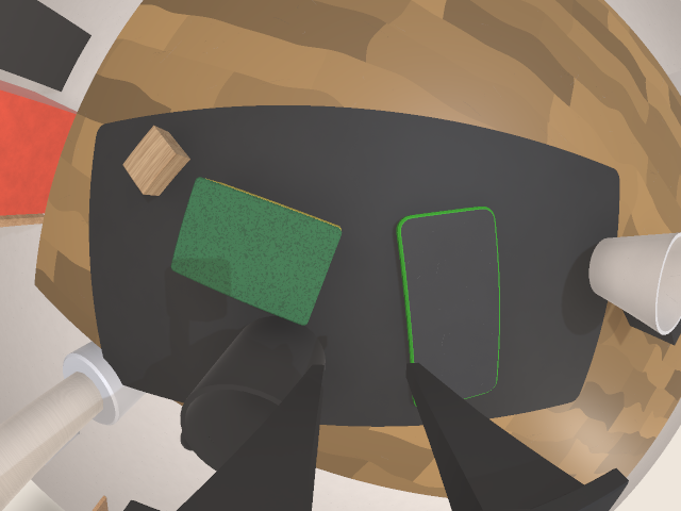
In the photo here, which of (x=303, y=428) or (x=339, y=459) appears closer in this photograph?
(x=303, y=428)

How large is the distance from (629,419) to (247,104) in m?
0.640

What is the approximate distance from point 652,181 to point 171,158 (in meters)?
0.492

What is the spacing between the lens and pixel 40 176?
73.8 centimetres

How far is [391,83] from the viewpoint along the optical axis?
19.2cm

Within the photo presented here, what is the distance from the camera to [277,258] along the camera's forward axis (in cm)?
16.9

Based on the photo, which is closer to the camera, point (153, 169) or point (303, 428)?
point (303, 428)

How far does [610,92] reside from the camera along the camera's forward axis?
0.187 metres

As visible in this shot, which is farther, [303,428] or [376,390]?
[376,390]

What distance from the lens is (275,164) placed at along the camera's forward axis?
0.200 metres

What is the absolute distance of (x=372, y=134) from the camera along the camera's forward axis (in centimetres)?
19.8

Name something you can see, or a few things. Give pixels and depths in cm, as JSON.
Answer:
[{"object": "block", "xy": [155, 162], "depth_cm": 17.5}, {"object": "cup", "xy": [638, 277], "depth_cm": 14.2}, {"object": "sponge", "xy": [254, 249], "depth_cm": 16.8}, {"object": "phone", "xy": [452, 296], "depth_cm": 20.5}]

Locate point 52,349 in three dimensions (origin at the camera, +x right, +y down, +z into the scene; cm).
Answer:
(-171.3, 56.0, 108.5)

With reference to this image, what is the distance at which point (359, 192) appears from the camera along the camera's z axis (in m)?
0.203

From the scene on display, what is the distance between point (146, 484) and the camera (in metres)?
1.210

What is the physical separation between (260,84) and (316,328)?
0.191 meters

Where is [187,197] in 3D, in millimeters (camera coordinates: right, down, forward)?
(-117, -45, 202)
